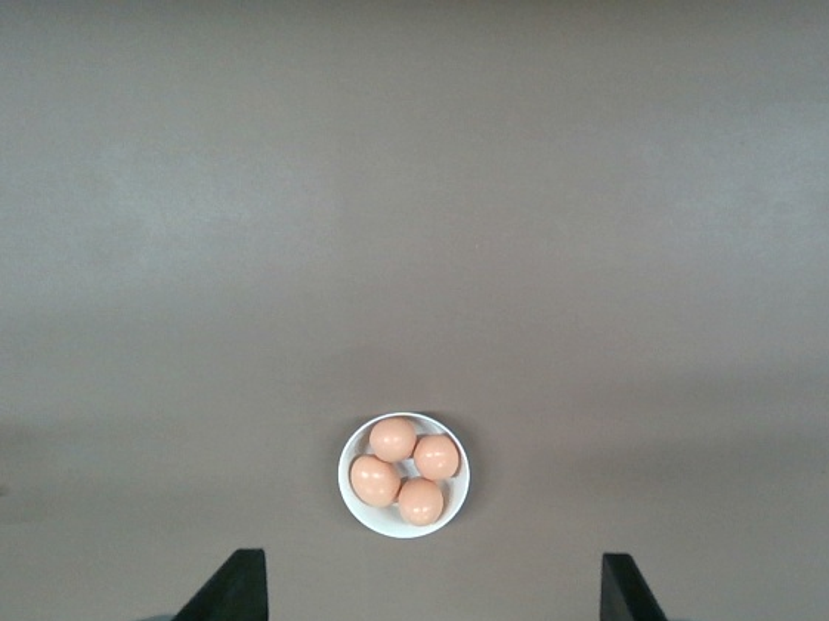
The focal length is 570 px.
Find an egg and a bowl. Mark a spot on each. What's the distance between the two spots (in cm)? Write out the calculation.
Egg: pixel (421, 499), depth ≈ 51.4 cm
Bowl: pixel (386, 521), depth ≈ 53.2 cm
Offset in the image plane ≈ 4.3 cm
Depth offset = 53.2 - 51.4 = 1.8 cm
Straight-line distance = sqrt(offset in the image plane^2 + depth offset^2) = sqrt(4.3^2 + 1.8^2) = 4.7 cm
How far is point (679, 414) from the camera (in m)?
0.56
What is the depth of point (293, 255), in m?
0.53
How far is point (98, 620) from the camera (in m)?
0.58
